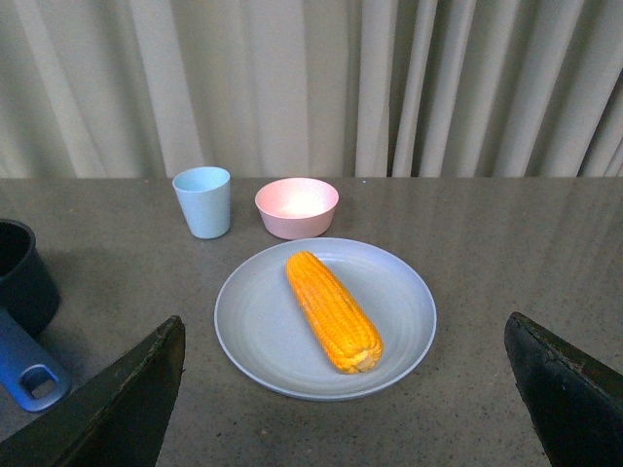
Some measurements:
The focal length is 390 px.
Prompt: Of the point at x=266, y=252 and the point at x=597, y=148, is the latter farther from the camera?
Response: yes

Prompt: Of the point at x=149, y=104 and the point at x=281, y=408, is the latter farther from the camera?
Response: no

Prompt: Of the point at x=255, y=174 and the point at x=56, y=301, is the latter farther from the camera?
Response: no

Prompt: How long would a straight line from the point at x=281, y=408 to the point at x=255, y=174 be? Answer in millimeters.
Response: 507 millimeters

